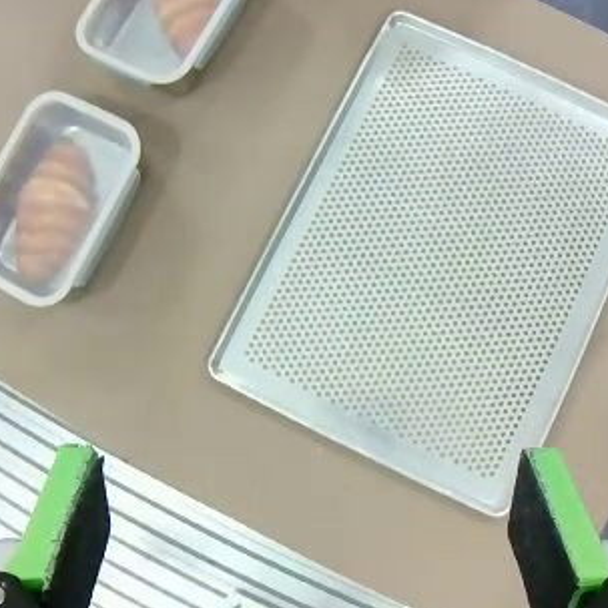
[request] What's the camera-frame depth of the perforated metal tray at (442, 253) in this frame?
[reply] About 67.3 centimeters.
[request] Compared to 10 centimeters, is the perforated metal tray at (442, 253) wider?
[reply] Yes.
